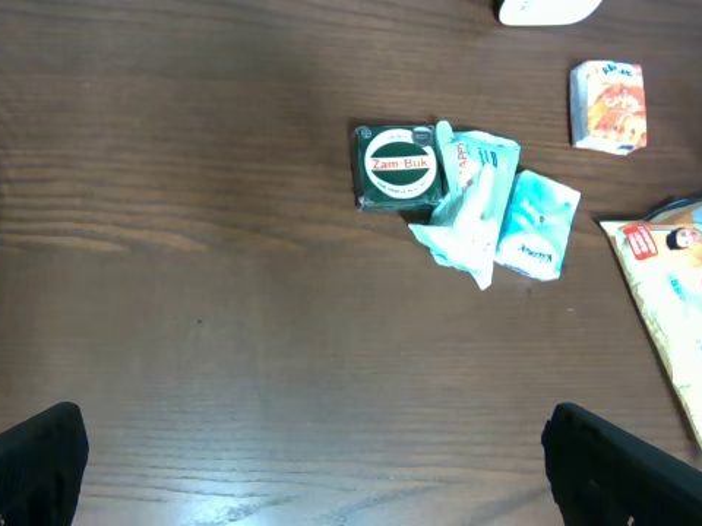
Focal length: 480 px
How far off is pixel (380, 295) from whoever took this picture?
Approximately 37.4 cm
What's the camera's distance to pixel (284, 444)?
Approximately 34.2 cm
How far is pixel (13, 338) from where the picture was taken?
Approximately 31.9 cm
What distance is pixel (94, 122) from the camera at?
Approximately 35.4 cm
How far is pixel (467, 477) from me, looking through this camera?
Approximately 36.3 cm
